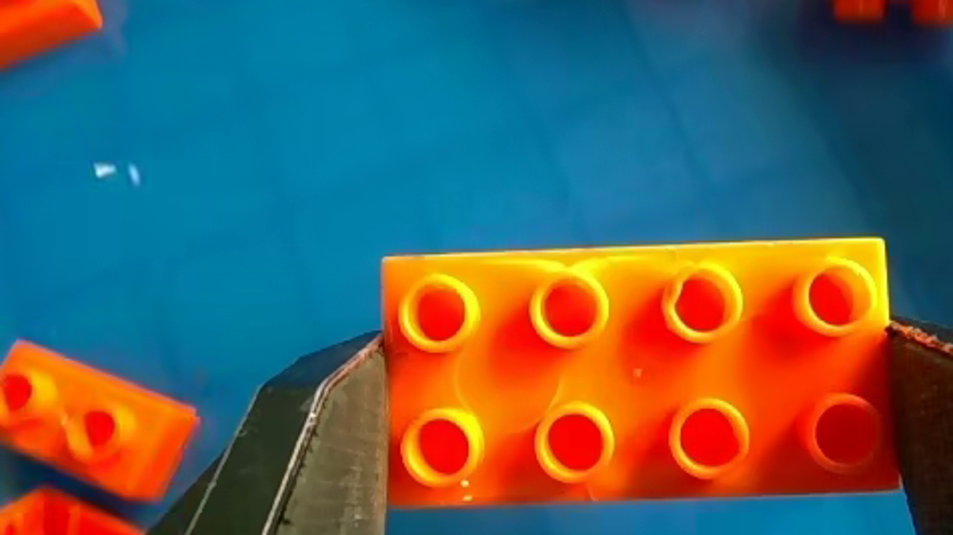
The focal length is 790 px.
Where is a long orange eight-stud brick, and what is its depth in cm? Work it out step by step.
Pixel: (641, 333)
Opposite edges: (391, 381), (883, 363)
Size in the image = √((883 − 391)² + (381 − 363)²) = 492 px
Physical size ≈ 5.9 cm
Depth = focal length × physical size / size in the image = 790 × 5.9 / 492 = 9.5 cm
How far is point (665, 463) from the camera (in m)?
0.093
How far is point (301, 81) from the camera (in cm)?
15.0
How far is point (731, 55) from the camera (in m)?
0.150
